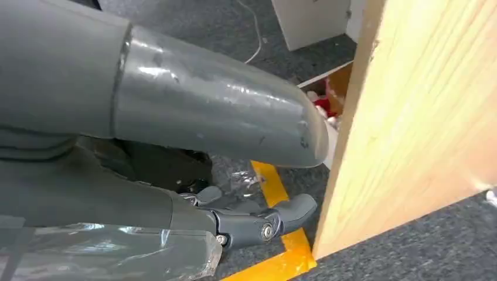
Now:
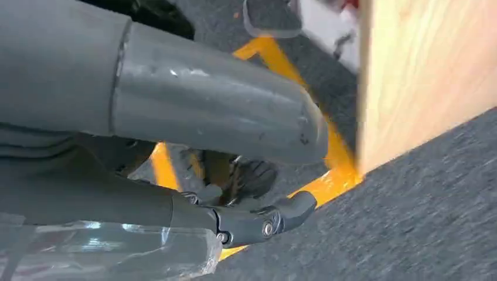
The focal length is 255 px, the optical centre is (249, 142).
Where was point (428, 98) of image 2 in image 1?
[382, 199]
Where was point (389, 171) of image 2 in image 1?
[342, 259]
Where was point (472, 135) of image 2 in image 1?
[414, 234]
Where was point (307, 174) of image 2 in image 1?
[264, 251]
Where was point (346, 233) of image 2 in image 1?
out of view
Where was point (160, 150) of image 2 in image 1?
hidden
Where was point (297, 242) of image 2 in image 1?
out of view
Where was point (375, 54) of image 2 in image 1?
[346, 163]
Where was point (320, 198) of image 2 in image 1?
[274, 278]
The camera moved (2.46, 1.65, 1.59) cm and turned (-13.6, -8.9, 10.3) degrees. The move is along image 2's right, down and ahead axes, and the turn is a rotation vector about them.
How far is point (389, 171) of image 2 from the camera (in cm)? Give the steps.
In image 1: (342, 259)
Lens distortion: small
With the camera's turn undone = (342, 259) rotated by (13.6, 8.9, -10.3) degrees = (396, 176)
Shift in x = 396 - 389 = 7 px, too small to triangulate
Estimated depth ≈ 57.9 cm
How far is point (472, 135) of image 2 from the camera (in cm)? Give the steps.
In image 1: (414, 234)
Lens distortion: small
With the camera's turn undone = (414, 234) rotated by (13.6, 8.9, -10.3) degrees = (477, 141)
Shift in y = 141 - 135 = 6 px, too small to triangulate
Estimated depth ≈ 54.7 cm
